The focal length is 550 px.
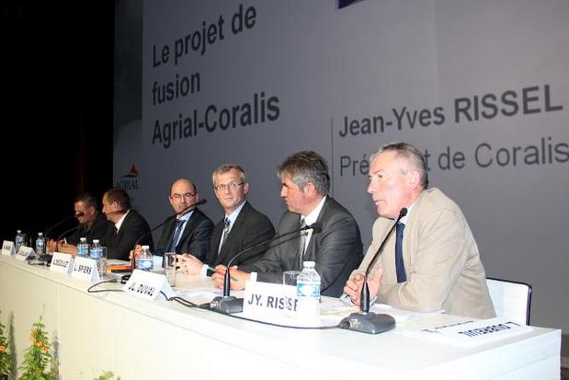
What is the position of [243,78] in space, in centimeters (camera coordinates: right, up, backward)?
(-40, 108, -535)

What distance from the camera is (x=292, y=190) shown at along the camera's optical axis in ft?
8.40

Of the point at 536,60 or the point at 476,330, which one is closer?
the point at 476,330

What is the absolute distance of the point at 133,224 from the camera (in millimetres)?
4035

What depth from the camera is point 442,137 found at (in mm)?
3671

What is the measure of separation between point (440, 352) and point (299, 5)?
4.16 meters

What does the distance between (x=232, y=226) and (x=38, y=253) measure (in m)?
1.29

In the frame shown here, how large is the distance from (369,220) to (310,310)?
288 centimetres

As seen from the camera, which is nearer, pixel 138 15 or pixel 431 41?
pixel 431 41

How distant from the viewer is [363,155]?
4.12 metres

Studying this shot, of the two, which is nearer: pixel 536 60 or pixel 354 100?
pixel 536 60

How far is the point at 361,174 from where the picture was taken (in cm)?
415

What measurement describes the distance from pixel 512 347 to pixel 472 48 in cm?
282

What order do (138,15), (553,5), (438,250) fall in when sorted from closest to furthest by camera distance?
(438,250), (553,5), (138,15)

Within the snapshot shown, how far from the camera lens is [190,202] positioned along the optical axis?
3.68m

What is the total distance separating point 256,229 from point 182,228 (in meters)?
0.74

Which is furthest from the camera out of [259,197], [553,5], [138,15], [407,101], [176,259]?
[138,15]

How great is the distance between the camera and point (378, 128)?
406cm

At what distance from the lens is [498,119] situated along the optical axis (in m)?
3.41

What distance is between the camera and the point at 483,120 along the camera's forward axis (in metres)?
3.47

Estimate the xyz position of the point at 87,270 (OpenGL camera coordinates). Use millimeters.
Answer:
(-846, -348, -2354)

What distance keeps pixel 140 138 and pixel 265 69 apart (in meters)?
2.50

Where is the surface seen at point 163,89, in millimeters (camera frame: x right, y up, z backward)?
(-1432, 1181, -6492)
